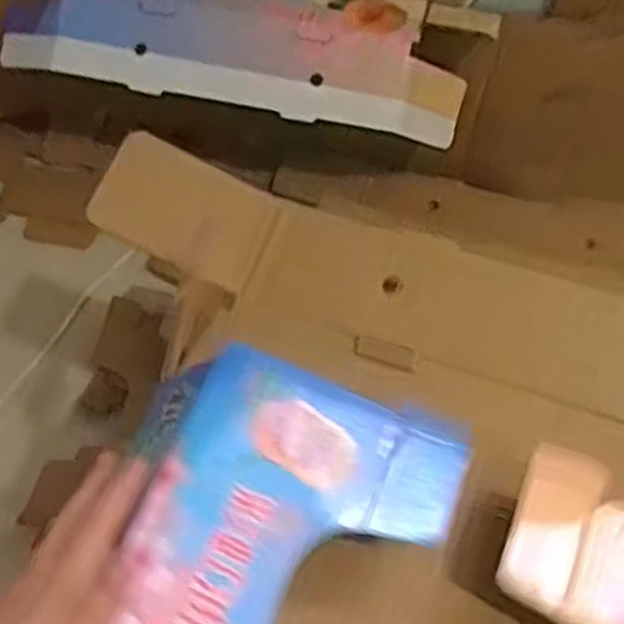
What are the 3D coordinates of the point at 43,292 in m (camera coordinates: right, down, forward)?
(-0.321, -0.023, 1.072)

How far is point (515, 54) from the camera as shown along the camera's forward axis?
1.074 m

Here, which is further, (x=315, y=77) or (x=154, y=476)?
(x=315, y=77)

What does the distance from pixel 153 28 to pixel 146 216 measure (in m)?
0.488

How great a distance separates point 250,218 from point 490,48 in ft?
1.864

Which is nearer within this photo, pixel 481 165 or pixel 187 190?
pixel 187 190

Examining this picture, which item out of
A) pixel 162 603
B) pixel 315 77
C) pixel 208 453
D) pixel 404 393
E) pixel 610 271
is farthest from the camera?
pixel 610 271

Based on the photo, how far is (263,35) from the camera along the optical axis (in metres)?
1.001

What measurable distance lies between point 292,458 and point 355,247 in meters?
0.222

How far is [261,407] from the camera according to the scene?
43.5 centimetres

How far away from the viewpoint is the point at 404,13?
3.350 feet

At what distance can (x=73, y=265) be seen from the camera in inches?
43.32

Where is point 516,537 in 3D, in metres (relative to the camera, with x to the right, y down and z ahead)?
(0.095, 0.105, 0.424)

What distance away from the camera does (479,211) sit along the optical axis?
1.168m

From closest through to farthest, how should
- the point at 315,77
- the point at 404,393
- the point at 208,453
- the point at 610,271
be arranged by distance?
the point at 208,453 < the point at 404,393 < the point at 315,77 < the point at 610,271

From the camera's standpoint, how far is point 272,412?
433 mm

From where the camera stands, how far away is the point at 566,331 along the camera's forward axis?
59.7 centimetres

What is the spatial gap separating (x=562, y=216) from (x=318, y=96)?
37.9 centimetres

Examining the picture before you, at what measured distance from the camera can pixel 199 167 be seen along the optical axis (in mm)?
613

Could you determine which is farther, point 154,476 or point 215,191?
point 215,191

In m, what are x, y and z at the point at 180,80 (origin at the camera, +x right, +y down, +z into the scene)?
(-0.145, -0.253, 1.015)

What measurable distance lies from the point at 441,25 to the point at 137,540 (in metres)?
0.821

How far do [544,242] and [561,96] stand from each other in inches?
6.74
